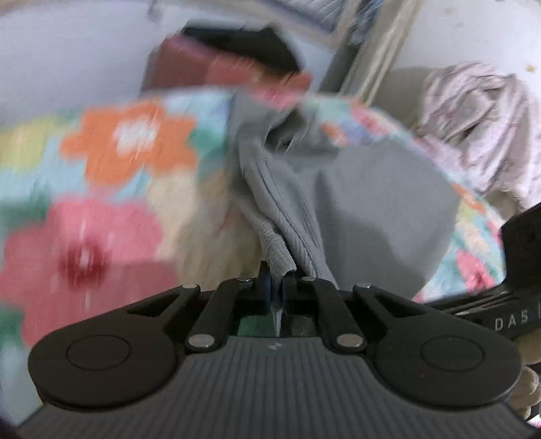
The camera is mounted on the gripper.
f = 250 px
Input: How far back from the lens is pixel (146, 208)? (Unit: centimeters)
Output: ~21.9 centimeters
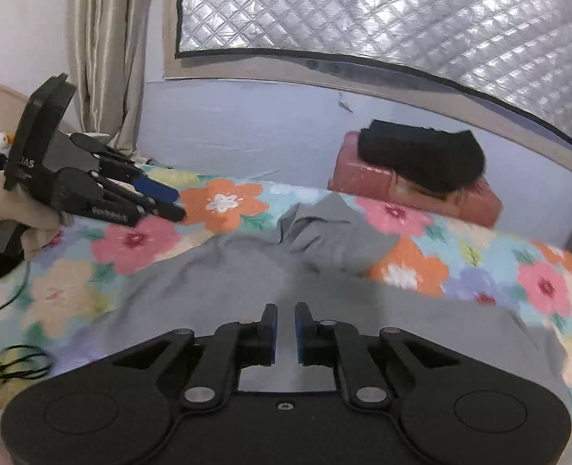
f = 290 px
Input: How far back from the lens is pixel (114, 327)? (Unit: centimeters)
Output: ~32.6 centimeters
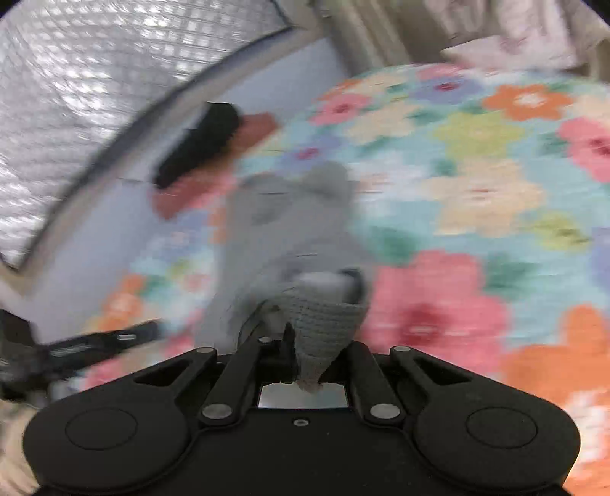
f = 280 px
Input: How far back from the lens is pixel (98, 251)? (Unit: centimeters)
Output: ~87.0 centimeters
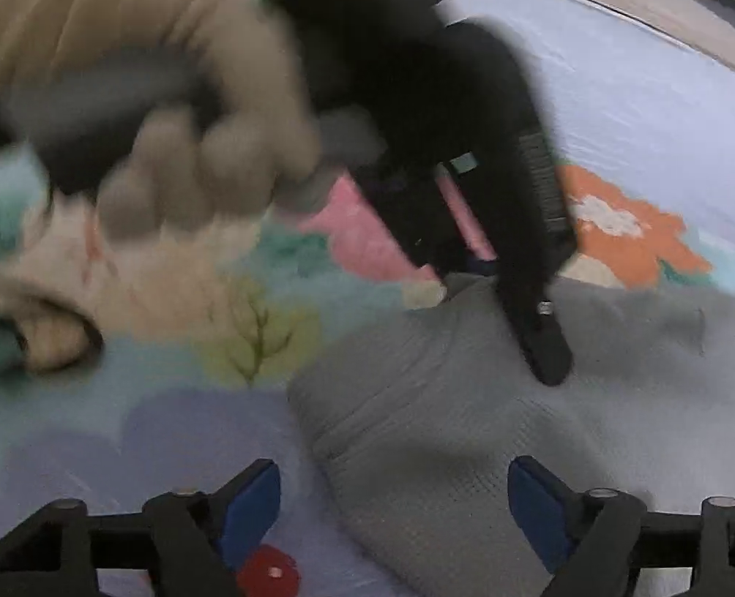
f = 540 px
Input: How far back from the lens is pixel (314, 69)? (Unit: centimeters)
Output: ~16.1 centimeters
